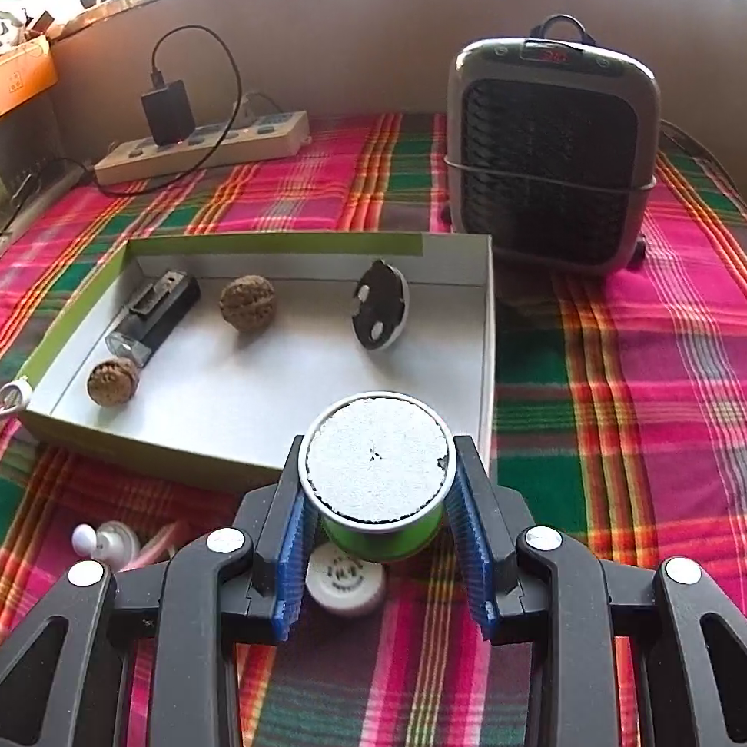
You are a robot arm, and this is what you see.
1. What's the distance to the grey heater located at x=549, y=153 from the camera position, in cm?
I'd say 21.9 cm.
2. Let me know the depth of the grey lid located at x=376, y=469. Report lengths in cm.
It's 9.7 cm away.
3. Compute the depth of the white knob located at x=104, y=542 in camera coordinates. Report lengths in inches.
Estimated at 6.0 in.
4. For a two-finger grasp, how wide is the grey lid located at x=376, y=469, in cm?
The grey lid located at x=376, y=469: about 3.2 cm.
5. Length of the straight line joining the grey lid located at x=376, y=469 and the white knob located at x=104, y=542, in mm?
135 mm or so.
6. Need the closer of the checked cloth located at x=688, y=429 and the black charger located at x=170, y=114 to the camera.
Looks like the checked cloth.
